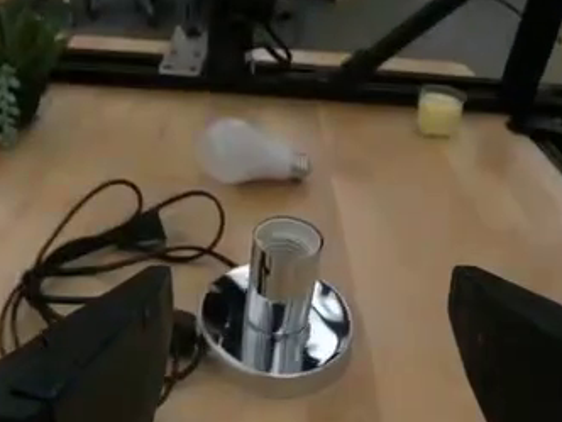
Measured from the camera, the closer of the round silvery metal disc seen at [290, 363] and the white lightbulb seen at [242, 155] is the round silvery metal disc.
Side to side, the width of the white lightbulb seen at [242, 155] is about 4.8 cm.
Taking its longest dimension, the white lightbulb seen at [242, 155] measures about 8.2 cm.
